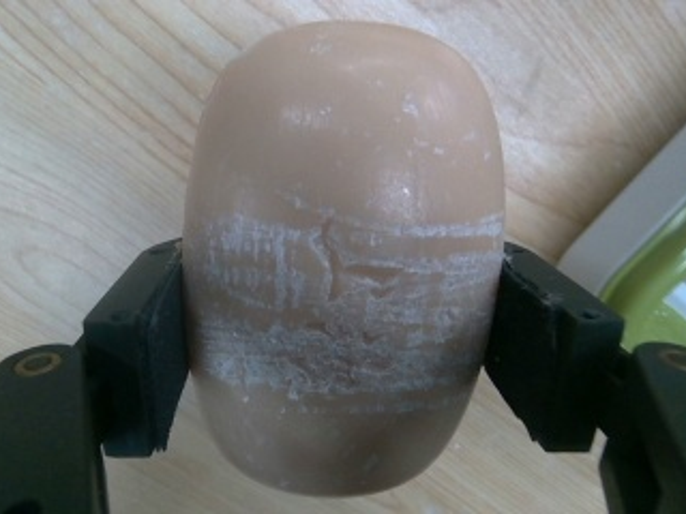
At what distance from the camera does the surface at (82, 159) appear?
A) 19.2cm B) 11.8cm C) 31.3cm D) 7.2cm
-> B) 11.8cm
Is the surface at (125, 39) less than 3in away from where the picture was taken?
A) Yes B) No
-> B) No
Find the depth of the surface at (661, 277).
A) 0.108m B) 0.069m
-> A) 0.108m
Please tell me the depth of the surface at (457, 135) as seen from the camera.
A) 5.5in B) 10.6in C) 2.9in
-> C) 2.9in
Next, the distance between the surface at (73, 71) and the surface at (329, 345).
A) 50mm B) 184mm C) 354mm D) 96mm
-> D) 96mm
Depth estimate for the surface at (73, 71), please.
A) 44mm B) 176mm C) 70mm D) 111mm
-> D) 111mm
